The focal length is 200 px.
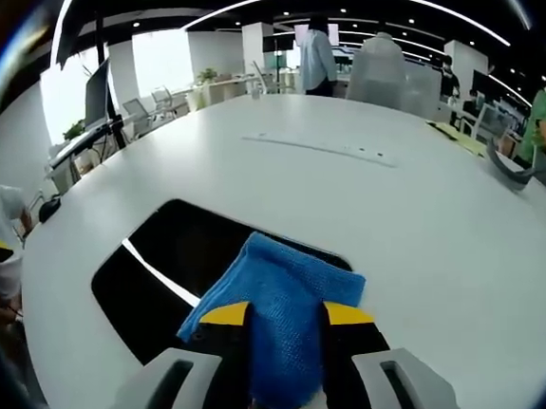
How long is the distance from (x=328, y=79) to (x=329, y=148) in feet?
6.436

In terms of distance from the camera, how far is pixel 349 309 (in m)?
0.091

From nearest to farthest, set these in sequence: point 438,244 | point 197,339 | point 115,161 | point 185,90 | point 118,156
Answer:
point 197,339 < point 438,244 < point 115,161 < point 118,156 < point 185,90

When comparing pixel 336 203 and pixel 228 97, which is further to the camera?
pixel 228 97

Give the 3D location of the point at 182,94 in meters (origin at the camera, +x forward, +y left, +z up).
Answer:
(3.626, 1.997, 2.469)

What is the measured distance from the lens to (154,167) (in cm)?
34.5

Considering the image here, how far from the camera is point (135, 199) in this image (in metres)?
0.262

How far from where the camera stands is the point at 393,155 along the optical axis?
31.5cm

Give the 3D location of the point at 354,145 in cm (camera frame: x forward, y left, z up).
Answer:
(34.6, -15.4, 11.3)

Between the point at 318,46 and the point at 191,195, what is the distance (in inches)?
84.00

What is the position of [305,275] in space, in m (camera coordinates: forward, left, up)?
(0.121, -0.021, -0.045)

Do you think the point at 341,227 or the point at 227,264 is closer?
the point at 227,264

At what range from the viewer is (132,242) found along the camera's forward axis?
18.5cm

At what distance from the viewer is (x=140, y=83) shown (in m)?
3.217

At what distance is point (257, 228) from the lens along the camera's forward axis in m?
0.193

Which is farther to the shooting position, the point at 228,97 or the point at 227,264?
the point at 228,97

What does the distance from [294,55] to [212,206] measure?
17.736 ft

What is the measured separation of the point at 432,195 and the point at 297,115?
16.55 inches

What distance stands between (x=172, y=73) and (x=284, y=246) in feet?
18.037

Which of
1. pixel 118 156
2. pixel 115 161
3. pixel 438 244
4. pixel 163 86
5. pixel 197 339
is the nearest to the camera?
pixel 197 339

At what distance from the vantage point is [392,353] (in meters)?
0.049

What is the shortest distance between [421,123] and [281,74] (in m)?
4.027

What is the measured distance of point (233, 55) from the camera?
4.712 meters
